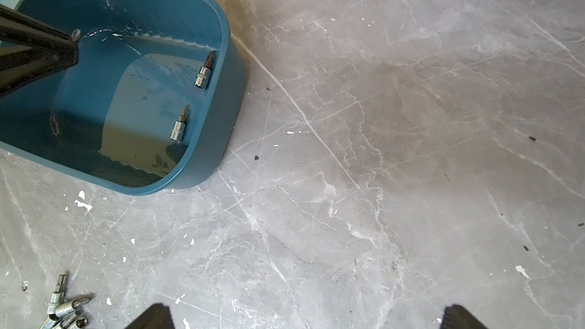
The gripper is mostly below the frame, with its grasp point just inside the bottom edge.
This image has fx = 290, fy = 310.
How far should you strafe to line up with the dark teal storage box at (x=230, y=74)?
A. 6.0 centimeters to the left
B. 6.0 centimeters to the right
A
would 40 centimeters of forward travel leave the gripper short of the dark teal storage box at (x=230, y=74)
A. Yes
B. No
B
